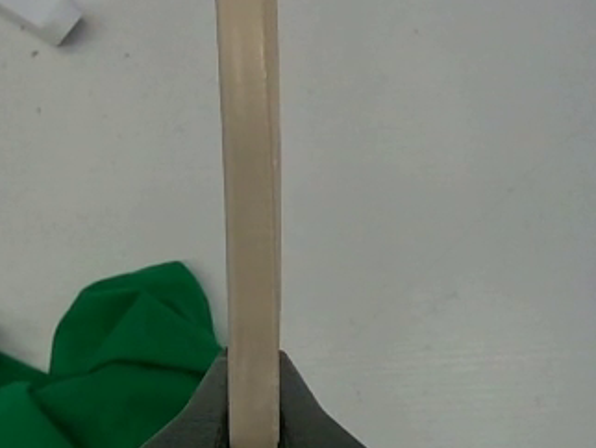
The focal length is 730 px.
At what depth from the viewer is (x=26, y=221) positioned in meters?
0.486

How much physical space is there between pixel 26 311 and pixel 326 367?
0.651ft

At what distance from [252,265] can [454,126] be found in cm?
40.0

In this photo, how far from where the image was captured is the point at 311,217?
1.528 ft

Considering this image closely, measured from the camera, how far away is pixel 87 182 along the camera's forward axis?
0.491 m

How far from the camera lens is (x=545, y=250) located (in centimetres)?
44.3

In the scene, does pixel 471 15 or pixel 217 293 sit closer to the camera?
pixel 217 293

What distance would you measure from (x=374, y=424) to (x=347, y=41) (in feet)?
0.838

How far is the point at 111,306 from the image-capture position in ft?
1.367

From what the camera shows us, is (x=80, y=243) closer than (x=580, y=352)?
No

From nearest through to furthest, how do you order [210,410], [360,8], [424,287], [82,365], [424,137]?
1. [210,410]
2. [82,365]
3. [424,287]
4. [424,137]
5. [360,8]

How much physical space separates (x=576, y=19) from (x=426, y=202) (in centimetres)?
16.2

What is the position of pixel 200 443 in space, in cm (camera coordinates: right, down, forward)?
(-1.3, 2.9, 9.5)

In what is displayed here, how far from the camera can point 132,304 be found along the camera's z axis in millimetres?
412

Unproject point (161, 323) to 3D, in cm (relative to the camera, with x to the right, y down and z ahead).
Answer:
(-7.7, 5.6, 40.5)

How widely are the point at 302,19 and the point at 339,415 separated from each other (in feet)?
0.889

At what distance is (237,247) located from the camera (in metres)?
0.096

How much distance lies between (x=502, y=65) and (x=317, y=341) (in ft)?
0.714

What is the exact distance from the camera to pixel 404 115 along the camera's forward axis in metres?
0.483

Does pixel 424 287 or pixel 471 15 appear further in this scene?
pixel 471 15

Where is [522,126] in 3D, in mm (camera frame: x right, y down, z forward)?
(142, -61, 472)

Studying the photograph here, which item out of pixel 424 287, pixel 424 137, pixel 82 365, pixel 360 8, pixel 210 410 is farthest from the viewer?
pixel 360 8

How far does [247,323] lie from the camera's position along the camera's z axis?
0.316ft
